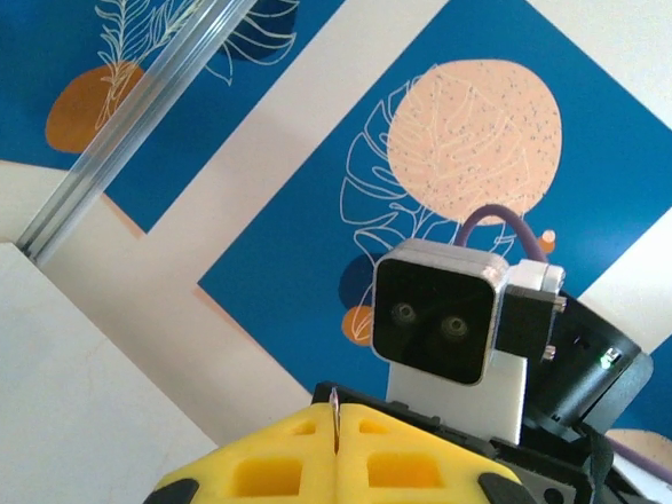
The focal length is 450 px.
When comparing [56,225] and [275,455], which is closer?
[275,455]

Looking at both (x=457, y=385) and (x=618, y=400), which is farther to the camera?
(x=618, y=400)

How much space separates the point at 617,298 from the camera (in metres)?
0.624

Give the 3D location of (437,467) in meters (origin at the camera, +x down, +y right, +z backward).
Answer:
(0.033, 0.015, -0.068)

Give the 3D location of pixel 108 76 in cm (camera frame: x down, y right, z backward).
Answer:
(-23.3, -30.3, -59.4)

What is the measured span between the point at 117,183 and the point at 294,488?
0.730m

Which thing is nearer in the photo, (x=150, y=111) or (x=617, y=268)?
(x=617, y=268)

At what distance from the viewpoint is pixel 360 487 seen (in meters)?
0.061

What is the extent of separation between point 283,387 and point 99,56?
0.516 meters

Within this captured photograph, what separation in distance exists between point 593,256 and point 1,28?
2.445 ft

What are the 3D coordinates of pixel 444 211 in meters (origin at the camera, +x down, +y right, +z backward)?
(-0.058, 0.155, -0.647)

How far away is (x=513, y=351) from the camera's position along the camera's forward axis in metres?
0.148

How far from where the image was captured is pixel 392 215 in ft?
2.151

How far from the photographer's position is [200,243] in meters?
0.691

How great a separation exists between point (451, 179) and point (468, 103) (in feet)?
0.353

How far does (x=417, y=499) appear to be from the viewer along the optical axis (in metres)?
0.059

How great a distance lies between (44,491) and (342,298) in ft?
1.358

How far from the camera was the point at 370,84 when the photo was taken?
2.134 ft

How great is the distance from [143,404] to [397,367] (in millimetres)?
526

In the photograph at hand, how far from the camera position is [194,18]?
0.639 metres

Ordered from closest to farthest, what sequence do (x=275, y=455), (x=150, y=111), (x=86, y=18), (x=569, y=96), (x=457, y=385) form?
(x=275, y=455)
(x=457, y=385)
(x=86, y=18)
(x=569, y=96)
(x=150, y=111)

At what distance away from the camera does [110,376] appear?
0.586 metres

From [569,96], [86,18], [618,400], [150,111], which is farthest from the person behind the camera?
[150,111]
